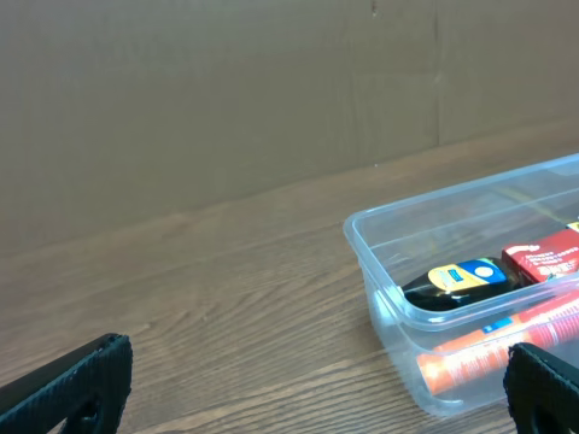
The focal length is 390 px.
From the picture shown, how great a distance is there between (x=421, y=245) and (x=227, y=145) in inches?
14.06

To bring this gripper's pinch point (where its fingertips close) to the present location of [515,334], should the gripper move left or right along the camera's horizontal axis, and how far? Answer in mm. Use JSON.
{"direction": "right", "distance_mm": 130}

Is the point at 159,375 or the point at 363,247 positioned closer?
the point at 363,247

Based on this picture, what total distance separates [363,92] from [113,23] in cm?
34.6

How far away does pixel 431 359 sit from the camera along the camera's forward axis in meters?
0.222

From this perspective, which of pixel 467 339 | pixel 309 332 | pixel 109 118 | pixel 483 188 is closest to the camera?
pixel 467 339

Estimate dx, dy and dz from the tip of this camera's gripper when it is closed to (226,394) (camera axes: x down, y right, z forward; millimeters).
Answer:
(101, -53, 205)

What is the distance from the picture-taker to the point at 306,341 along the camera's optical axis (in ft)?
1.081

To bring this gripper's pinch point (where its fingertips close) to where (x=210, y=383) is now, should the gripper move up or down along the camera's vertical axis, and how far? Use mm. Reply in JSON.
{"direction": "down", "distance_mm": 98}

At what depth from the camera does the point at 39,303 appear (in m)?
0.466

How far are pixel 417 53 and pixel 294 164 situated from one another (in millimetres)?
252

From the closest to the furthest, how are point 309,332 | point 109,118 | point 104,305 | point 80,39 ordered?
1. point 309,332
2. point 104,305
3. point 80,39
4. point 109,118

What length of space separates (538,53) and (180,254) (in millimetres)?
645

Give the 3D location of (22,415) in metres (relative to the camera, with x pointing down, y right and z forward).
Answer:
(0.032, -0.042, 0.065)

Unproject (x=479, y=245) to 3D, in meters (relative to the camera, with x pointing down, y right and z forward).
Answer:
(0.026, 0.171, 0.340)

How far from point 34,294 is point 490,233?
509 millimetres

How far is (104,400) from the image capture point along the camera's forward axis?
0.285ft

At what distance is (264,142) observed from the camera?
0.597m

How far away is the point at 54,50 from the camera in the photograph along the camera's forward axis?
0.497 metres

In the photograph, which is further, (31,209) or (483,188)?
(31,209)

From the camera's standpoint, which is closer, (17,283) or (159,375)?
(159,375)

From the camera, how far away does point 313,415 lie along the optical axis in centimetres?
26.9

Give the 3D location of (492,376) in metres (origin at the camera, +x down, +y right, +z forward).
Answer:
(0.097, 0.124, 0.228)

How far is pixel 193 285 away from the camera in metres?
0.438

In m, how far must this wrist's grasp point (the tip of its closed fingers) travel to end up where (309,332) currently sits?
0.253

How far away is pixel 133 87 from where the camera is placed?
53.1cm

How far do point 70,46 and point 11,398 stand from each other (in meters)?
0.543
